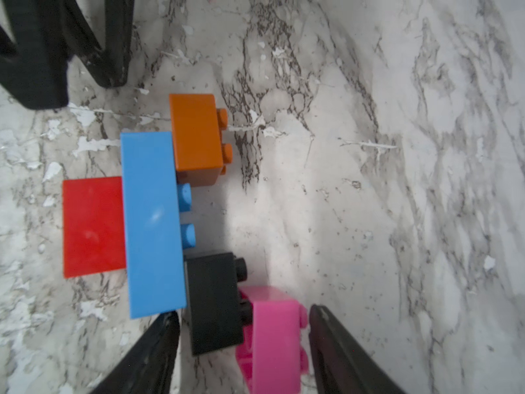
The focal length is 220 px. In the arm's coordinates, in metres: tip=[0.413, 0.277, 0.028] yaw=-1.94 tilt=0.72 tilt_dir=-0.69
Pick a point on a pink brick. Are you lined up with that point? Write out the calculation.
Pink brick: at (274, 334)
Going straight down, the gripper lands at: (240, 321)
Gap right in the image ≈ 0.007 m
Gap up in the image ≈ 0.001 m
Image right, in the arm's axes = (cos(yaw), sin(yaw)) = (cos(-1.94), sin(-1.94)) = (-0.361, -0.933)
Image up, in the arm's axes = (-sin(yaw), cos(yaw)) = (0.933, -0.361)
Move = gap right × image right + gap up × image up = 0.007 × (-0.361, -0.933) + 0.001 × (0.933, -0.361) = (-0.002, -0.007) m
Goal = tip + move = (0.413, 0.277) + (-0.002, -0.007) = (0.411, 0.270) m
Distance to move = √((-0.002)² + (-0.007)²) = 0.007 m
Lined up (within 0.02 m)? 0.007 < 0.02, so yes
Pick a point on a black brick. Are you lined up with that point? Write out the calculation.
Black brick: at (213, 299)
Going straight down, the gripper lands at: (240, 321)
Gap right in the image ≈ -0.014 m
Gap up in the image ≈ 0.012 m
Image right, in the arm's axes = (cos(yaw), sin(yaw)) = (cos(-1.94), sin(-1.94)) = (-0.361, -0.933)
Image up, in the arm's axes = (-sin(yaw), cos(yaw)) = (0.933, -0.361)
Move = gap right × image right + gap up × image up = -0.014 × (-0.361, -0.933) + 0.012 × (0.933, -0.361) = (0.016, 0.009) m
Goal = tip + move = (0.413, 0.277) + (0.016, 0.009) = (0.429, 0.286) m
Distance to move = √(0.016² + 0.009²) = 0.018 m
Lined up (within 0.02 m)? 0.018 < 0.02, so yes
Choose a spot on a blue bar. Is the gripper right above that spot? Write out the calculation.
Blue bar: at (150, 221)
Going straight down, the gripper lands at: (240, 321)
Gap right in the image ≈ -0.038 m
Gap up in the image ≈ 0.037 m
Image right, in the arm's axes = (cos(yaw), sin(yaw)) = (cos(-1.94), sin(-1.94)) = (-0.361, -0.933)
Image up, in the arm's axes = (-sin(yaw), cos(yaw)) = (0.933, -0.361)
Move = gap right × image right + gap up × image up = -0.038 × (-0.361, -0.933) + 0.037 × (0.933, -0.361) = (0.048, 0.022) m
Goal = tip + move = (0.413, 0.277) + (0.048, 0.022) = (0.461, 0.299) m
Distance to move = √(0.048² + 0.022²) = 0.053 m
Lined up (within 0.02 m)? 0.053 ≥ 0.02, so no
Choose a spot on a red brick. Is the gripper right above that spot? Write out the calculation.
Red brick: at (92, 225)
Going straight down, the gripper lands at: (240, 321)
Gap right in the image ≈ -0.058 m
Gap up in the image ≈ 0.036 m
Image right, in the arm's axes = (cos(yaw), sin(yaw)) = (cos(-1.94), sin(-1.94)) = (-0.361, -0.933)
Image up, in the arm's axes = (-sin(yaw), cos(yaw)) = (0.933, -0.361)
Move = gap right × image right + gap up × image up = -0.058 × (-0.361, -0.933) + 0.036 × (0.933, -0.361) = (0.055, 0.041) m
Goal = tip + move = (0.413, 0.277) + (0.055, 0.041) = (0.468, 0.318) m
Distance to move = √(0.055² + 0.041²) = 0.069 m
Lined up (within 0.02 m)? 0.069 ≥ 0.02, so no
